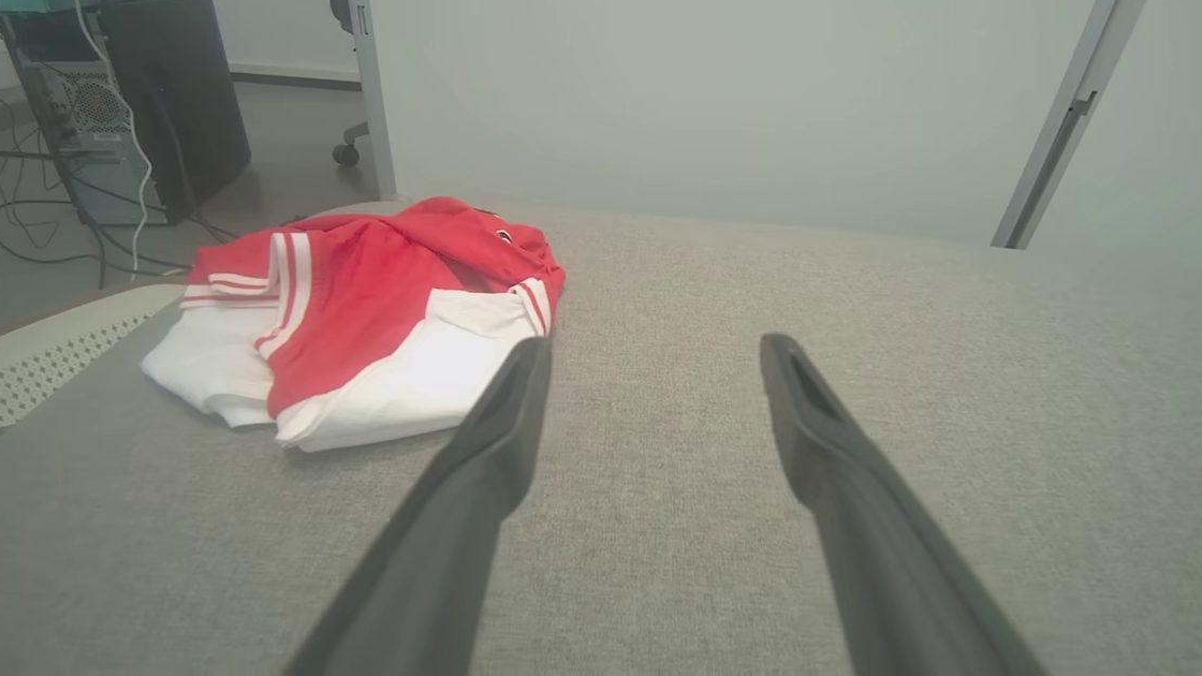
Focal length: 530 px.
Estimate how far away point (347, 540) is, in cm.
20.2
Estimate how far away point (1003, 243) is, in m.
0.81
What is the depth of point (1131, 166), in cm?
73.0
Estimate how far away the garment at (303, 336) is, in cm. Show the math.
Real size ≈ 21.8 cm
Edges: (143, 363), (558, 294)
Size in pixels = √((558 - 143)² + (363 - 294)²) = 421 px
Distance = focal length · real size / size in pixels = 530 · 21.8 / 421 = 27.4 cm
